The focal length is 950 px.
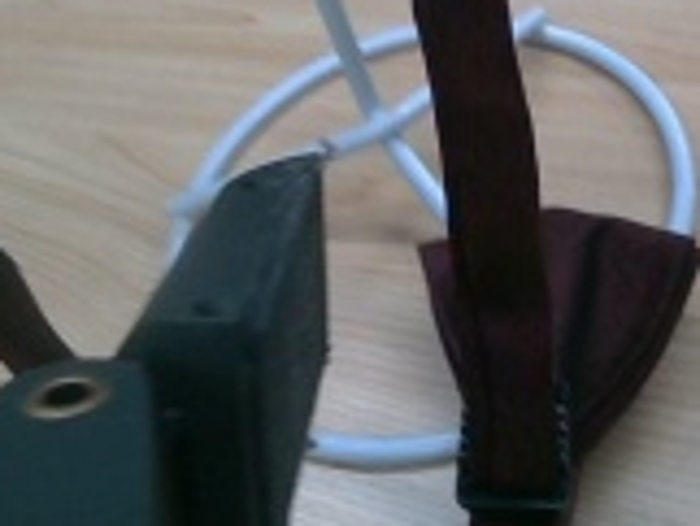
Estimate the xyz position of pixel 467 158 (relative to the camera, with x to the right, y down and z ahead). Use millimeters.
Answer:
(13, -11, 102)

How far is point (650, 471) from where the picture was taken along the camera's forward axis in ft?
0.604

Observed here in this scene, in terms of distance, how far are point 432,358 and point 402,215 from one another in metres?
0.043

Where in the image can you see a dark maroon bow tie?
[550,315]

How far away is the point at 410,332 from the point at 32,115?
0.167 m

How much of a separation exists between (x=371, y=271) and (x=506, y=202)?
0.129 m

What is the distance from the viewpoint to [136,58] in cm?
32.0

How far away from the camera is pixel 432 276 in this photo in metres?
0.213

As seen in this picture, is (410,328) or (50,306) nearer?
(410,328)

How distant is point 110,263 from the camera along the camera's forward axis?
267mm

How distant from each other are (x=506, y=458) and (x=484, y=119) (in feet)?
0.222

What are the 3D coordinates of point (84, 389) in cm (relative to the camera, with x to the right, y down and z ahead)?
(-1.9, 0.9, 7.2)

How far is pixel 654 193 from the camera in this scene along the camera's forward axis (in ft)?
0.720

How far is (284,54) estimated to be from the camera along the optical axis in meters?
0.296

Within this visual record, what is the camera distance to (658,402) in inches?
7.52

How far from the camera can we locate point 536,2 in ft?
0.898

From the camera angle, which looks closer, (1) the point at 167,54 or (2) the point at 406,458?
(2) the point at 406,458

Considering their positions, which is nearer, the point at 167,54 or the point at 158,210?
the point at 158,210
